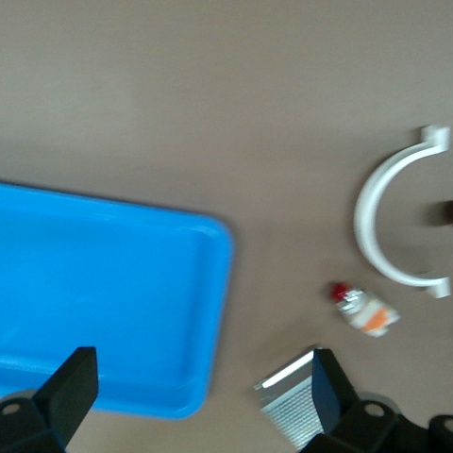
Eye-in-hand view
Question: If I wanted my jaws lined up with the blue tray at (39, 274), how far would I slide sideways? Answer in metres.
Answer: Measured sideways from the fingers, the position of the blue tray at (39, 274) is 0.210 m to the left.

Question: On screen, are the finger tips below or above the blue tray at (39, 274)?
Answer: In the photo, the finger tips are below the blue tray at (39, 274).

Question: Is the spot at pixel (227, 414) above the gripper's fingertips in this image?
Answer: No.

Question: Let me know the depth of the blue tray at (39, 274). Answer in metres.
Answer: The camera sees the blue tray at (39, 274) at a depth of 0.424 m.

